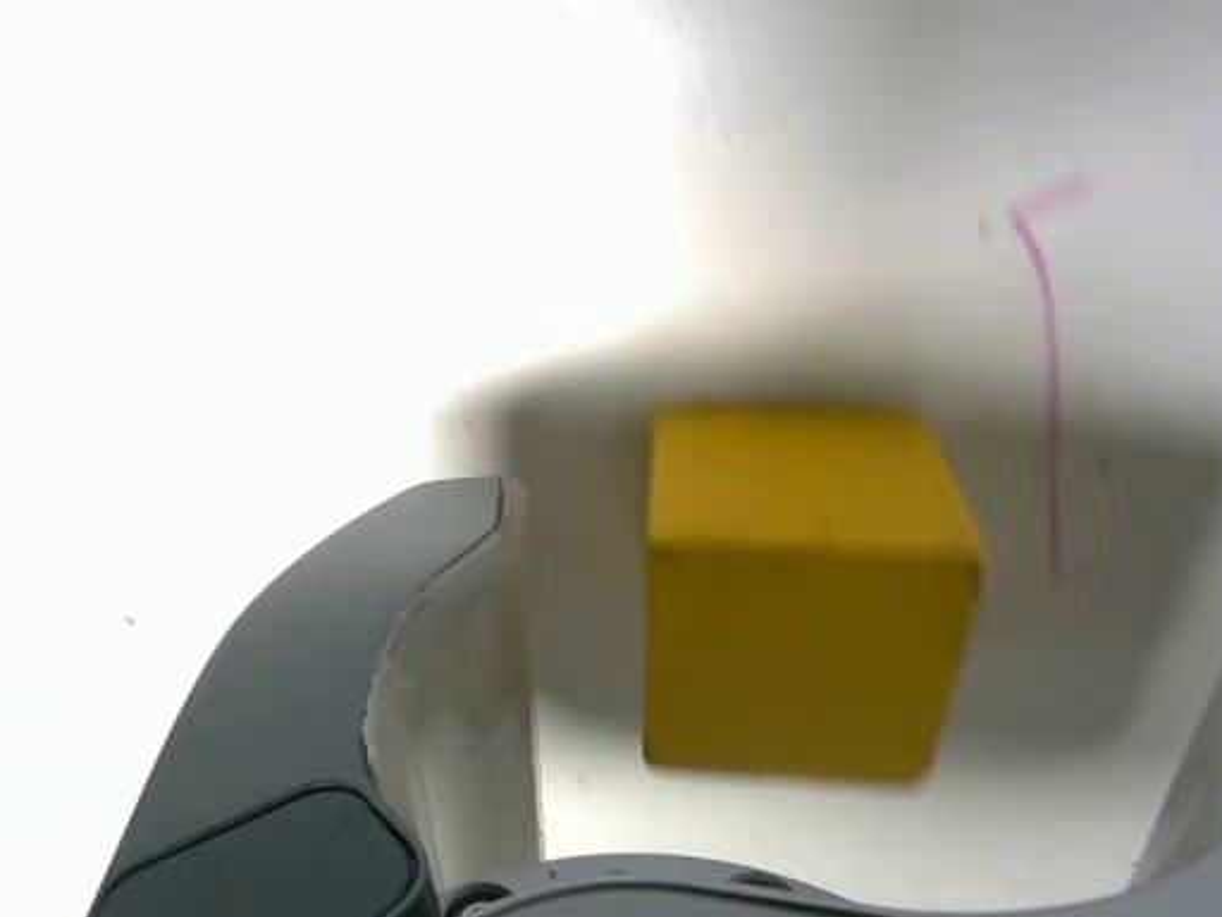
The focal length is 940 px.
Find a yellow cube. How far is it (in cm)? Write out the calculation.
Location: (815, 548)
Opposite edges: (651, 585), (975, 600)
Span in the image = √((975 - 651)² + (600 - 585)²) = 324 px
Actual span ≈ 4.0 cm
Depth = focal length × actual span / span in the image = 940 × 4.0 / 324 = 11.6 cm
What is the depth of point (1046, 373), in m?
0.134
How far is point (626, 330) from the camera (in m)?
0.140
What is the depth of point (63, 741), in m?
0.216
